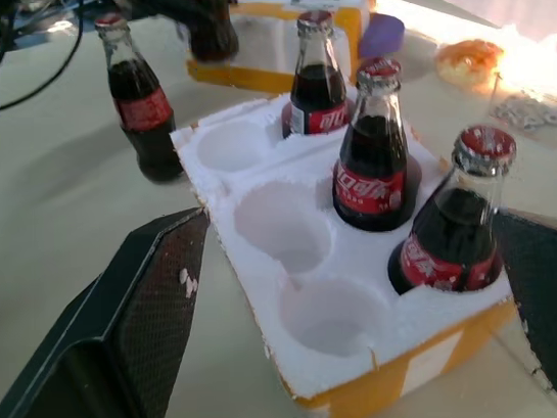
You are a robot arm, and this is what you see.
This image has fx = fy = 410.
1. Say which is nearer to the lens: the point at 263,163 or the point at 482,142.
point at 482,142
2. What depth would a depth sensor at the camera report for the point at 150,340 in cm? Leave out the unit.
6.8
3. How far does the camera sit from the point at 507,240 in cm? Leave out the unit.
9.3
